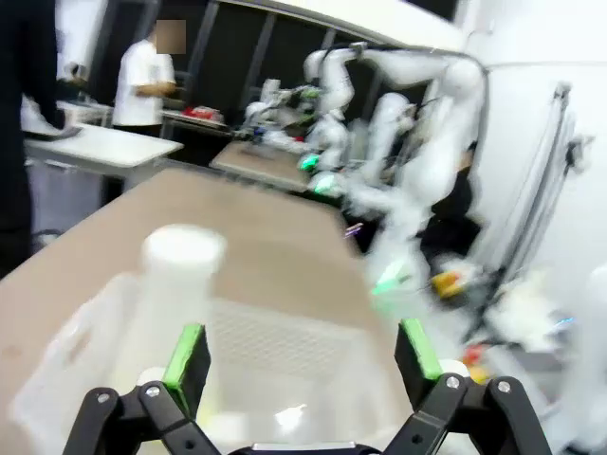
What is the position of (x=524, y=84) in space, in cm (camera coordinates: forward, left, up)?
(287.9, -239.3, 159.7)

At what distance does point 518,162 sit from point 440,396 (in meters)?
3.603

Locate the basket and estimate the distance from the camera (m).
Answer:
(285, 352), 0.372 m

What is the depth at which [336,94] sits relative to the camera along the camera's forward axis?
94.8 cm

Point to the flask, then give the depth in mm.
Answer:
[175,295], 225 mm

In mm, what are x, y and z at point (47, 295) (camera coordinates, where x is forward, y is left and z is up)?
(348, 324, -79)

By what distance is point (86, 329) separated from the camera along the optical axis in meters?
0.260

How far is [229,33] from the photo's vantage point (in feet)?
14.685

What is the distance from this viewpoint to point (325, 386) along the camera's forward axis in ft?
1.267

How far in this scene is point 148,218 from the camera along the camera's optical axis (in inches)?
26.35

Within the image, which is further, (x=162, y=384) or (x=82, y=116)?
(x=82, y=116)

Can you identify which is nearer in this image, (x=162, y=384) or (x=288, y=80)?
(x=162, y=384)

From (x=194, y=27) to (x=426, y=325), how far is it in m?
5.240

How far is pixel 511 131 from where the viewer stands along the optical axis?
3049 millimetres

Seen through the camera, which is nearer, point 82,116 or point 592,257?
point 592,257

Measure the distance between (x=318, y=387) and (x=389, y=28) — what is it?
5131mm

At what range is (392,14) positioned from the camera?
4157 mm

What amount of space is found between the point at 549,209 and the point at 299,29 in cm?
418.7

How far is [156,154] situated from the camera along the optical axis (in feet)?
4.263
